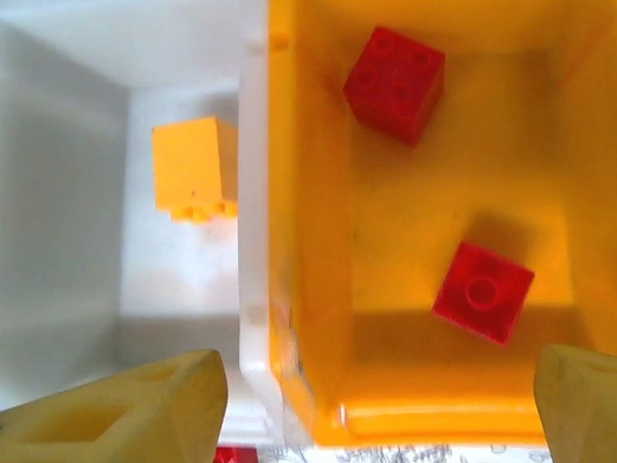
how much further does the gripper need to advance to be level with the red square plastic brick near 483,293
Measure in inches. About 3.2 in
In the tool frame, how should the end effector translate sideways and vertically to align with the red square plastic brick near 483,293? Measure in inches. 1.7 in right, 1.7 in down
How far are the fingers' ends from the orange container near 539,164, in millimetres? About 146 mm
